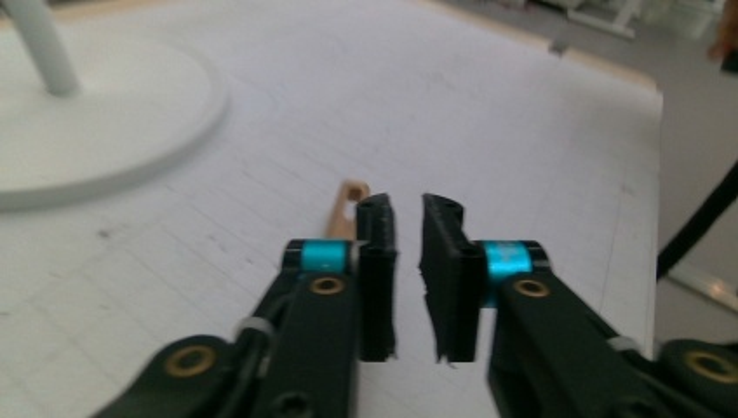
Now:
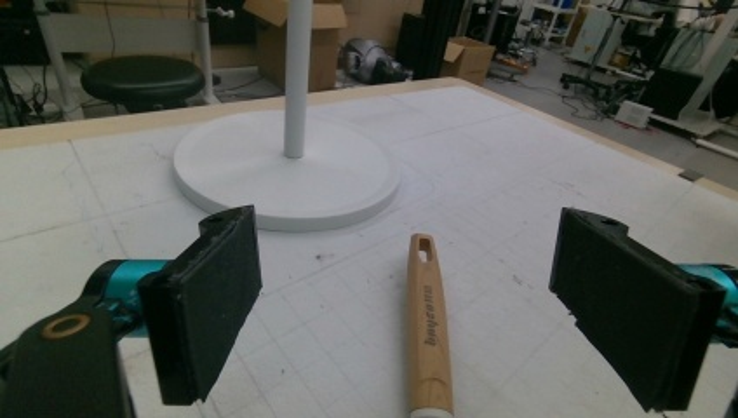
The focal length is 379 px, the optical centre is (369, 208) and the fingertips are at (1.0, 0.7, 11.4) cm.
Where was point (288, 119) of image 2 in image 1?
[30, 44]
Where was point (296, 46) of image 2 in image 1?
out of view
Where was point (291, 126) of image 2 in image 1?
[38, 53]
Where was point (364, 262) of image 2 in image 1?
[174, 225]
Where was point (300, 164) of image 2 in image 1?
[74, 102]
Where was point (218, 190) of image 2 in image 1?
out of view
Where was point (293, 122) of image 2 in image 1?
[39, 48]
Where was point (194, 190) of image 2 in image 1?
out of view
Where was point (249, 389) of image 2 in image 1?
out of view
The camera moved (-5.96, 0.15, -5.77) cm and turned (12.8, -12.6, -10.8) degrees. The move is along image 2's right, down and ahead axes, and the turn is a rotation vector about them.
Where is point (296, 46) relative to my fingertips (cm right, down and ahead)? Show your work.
Same point in image 1: out of view, so can't triangulate
Depth by eye: about 30.5 cm
Right of the camera: about -5.9 cm
Down from the camera: about -13.2 cm
From the fingertips = (right, down, depth) - fingertips = (-5.9, -13.2, 30.5) - (1.0, 0.7, 11.4) = (-6.9, -13.9, 19.1) cm
Would closing now pinch that exact spot? no
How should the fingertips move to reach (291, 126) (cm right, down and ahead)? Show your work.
Same point in image 1: (38, 53)
Lens distortion: small
Without the rotation = (38, 53) rotated by (-12.8, 12.6, 10.8) degrees = (198, 118)
Disparity in x = 198 - 291 = -93 px
Pixels from centre = 198 - 369 = -171 px
Depth = (focal length * move right - pixels from centre * move ahead) / disparity = (379 * (-5.96) - (-171) * (-5.77)) / (-93) = (-2258.84 - 986.67) / (-93) = -3245.51 / (-93) = 34.9 cm
Right of the camera = (x - centre x) * depth / focal length = (291 - 369) * 34.9 / 379 = -7.2 cm
Down from the camera = (y - centre y) * depth / focal length = (126 - 208) * 34.9 / 379 = -7.6 cm
From the fingertips = (right, down, depth) - fingertips = (-7.2, -7.6, 34.9) - (1.0, 0.7, 11.4) = (-8.2, -8.3, 23.5) cm
Would closing now pinch that exact spot? no
